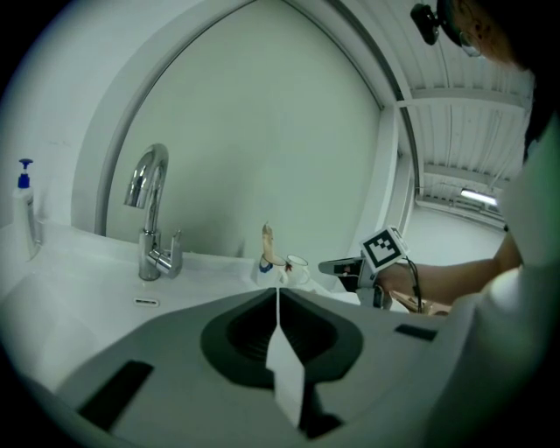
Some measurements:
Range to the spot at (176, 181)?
The spot at (176, 181) sits 13.7 in from the camera.

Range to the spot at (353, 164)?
The spot at (353, 164) sits 33.4 in from the camera.

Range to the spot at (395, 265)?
The spot at (395, 265) sits 7.7 in from the camera.

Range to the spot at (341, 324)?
The spot at (341, 324) sits 2.1 in from the camera.

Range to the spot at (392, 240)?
The spot at (392, 240) sits 7.4 in from the camera.

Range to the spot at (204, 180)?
The spot at (204, 180) sits 15.7 in from the camera.

